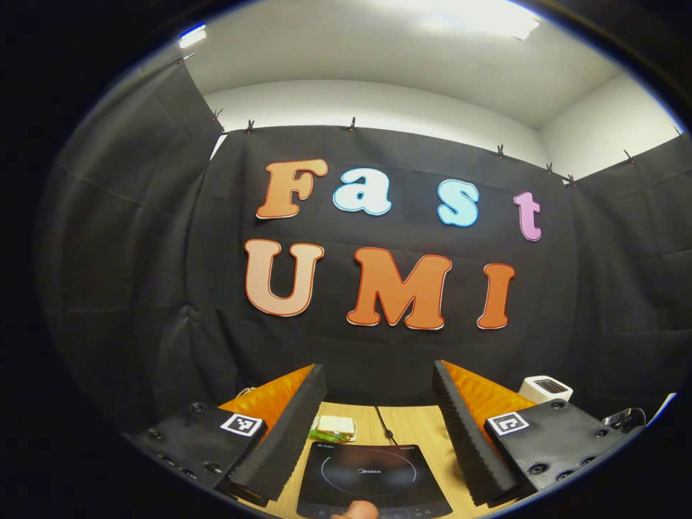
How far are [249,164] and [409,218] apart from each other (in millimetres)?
783

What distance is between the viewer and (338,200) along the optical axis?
2.850 feet

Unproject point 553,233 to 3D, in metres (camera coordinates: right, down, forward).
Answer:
(1.021, -0.152, 0.795)

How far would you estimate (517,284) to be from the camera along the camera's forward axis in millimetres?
747

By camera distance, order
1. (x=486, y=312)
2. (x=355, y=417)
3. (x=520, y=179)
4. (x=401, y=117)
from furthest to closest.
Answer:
(x=401, y=117), (x=520, y=179), (x=486, y=312), (x=355, y=417)

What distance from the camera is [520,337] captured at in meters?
0.705

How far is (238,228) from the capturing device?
0.866 m

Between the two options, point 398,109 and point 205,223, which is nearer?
point 205,223

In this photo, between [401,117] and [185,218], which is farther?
[401,117]

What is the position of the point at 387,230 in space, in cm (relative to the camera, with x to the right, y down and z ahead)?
(15.0, -12.1, 82.3)

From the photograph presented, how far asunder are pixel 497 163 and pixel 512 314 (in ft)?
2.847

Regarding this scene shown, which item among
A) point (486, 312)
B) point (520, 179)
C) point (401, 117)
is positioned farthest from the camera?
point (401, 117)

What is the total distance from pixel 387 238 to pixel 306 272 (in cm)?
31.6

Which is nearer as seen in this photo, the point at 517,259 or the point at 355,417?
the point at 355,417

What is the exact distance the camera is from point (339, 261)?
0.797 m

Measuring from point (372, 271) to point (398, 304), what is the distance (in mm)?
157

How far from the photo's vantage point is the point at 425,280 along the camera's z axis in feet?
2.505

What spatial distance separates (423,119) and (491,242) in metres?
1.822

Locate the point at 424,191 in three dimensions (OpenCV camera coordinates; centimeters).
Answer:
(31.8, -32.0, 86.8)

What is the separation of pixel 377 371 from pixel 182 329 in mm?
753

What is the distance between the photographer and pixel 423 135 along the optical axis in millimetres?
981

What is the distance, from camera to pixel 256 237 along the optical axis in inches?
32.90

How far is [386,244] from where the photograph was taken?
80.7 cm
